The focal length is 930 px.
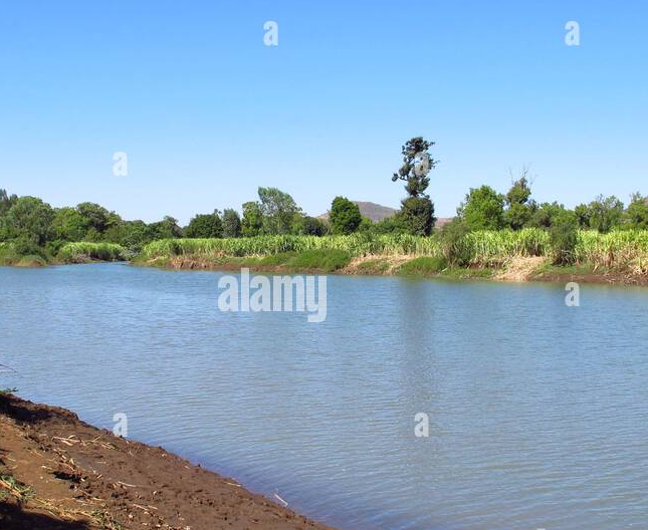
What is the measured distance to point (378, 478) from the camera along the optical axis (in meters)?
10.7

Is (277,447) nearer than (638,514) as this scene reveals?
No

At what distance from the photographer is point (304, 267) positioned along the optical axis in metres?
65.0

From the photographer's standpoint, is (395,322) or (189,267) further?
(189,267)

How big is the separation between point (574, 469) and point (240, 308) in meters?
25.7

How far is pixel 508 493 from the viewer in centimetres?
999

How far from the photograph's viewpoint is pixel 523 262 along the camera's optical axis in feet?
168

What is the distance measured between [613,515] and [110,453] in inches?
213

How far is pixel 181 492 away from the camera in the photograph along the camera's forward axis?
903 centimetres

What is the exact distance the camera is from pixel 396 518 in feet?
30.3

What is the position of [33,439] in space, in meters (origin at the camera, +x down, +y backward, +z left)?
(1.89, -9.78, 3.15)

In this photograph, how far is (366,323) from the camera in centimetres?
2861

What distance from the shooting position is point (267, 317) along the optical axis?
31.4 meters

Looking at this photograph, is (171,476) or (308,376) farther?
(308,376)

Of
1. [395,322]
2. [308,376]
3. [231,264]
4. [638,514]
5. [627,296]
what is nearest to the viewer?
[638,514]

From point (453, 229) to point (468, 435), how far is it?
42907 mm

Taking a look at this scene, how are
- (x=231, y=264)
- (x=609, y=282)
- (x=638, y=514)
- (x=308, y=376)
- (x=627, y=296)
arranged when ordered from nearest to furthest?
(x=638, y=514), (x=308, y=376), (x=627, y=296), (x=609, y=282), (x=231, y=264)

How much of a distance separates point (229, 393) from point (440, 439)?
4804 millimetres

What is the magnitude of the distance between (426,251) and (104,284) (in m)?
20.3

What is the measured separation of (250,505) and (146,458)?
2126mm

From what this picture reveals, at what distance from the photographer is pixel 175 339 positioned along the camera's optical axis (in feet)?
78.8

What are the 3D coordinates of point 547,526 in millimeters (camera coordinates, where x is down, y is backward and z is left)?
(2514, -8852, -2136)

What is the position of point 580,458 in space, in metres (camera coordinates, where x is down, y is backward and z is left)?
(2.37, -11.38, -3.13)
